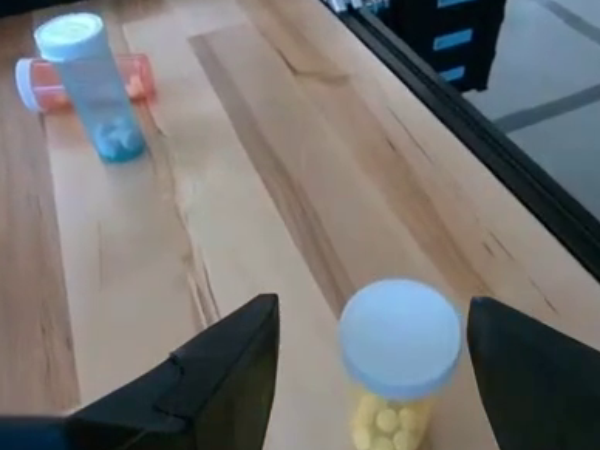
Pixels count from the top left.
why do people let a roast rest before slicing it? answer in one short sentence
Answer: resting helps the meat hold on to its juices when it's cut.
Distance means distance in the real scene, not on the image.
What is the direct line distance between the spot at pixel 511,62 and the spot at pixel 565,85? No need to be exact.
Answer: 0.21 meters
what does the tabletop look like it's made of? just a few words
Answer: light wood with darker streaks
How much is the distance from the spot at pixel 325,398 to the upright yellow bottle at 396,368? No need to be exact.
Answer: 0.06 meters
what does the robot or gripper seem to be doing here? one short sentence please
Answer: it seems to be reaching around a white-capped bottle to pick it up.
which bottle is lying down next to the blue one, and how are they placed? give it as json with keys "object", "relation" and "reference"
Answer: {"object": "red-orange bottle", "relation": "next to", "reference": "blue bottle"}
